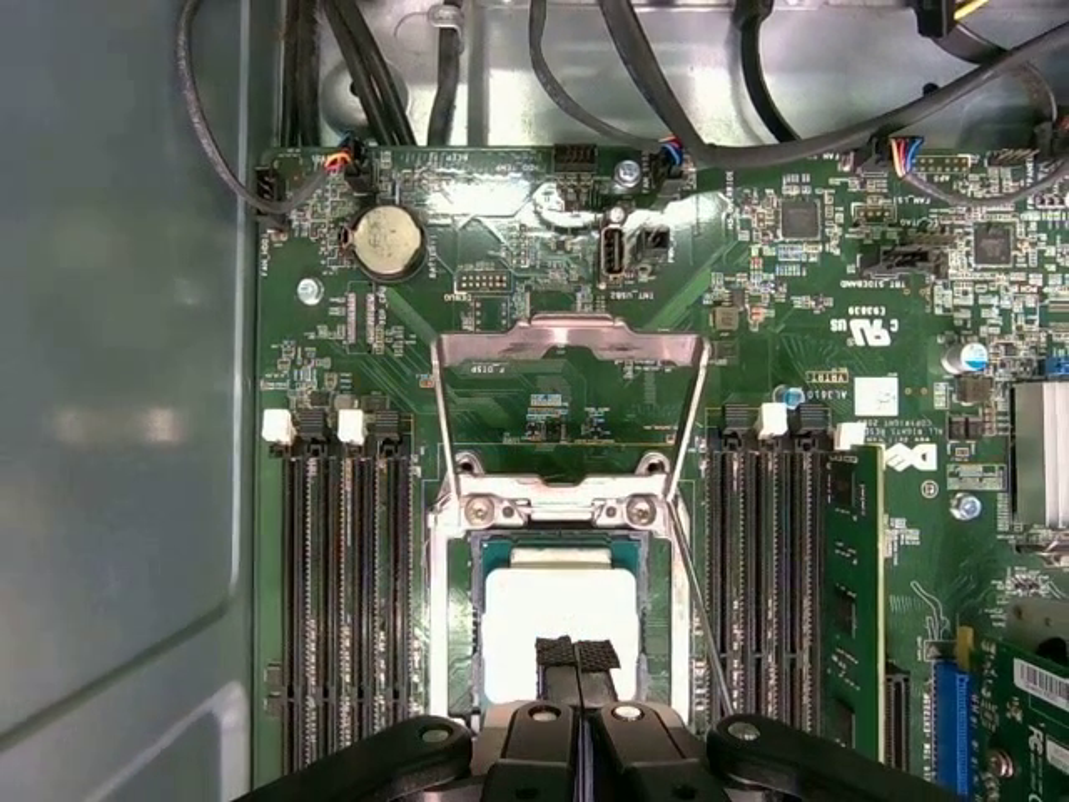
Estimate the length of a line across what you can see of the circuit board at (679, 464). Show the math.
Actual size ≈ 22.4 cm
Opposite edges: (258, 464), (1013, 464)
Apparent size = 1013 − 258 = 755 px
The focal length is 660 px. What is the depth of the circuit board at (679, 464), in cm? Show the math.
Depth = focal length × actual size ÷ apparent size = 660 × 22.4 ÷ 755 = 19.6 cm
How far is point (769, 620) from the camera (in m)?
0.19
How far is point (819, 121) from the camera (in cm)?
21.1
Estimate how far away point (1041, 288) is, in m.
0.20
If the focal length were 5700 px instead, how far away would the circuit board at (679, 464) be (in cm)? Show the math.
Depth = focal length × actual size ÷ apparent size = 5700 × 22.4 ÷ 755 = 169.1 cm
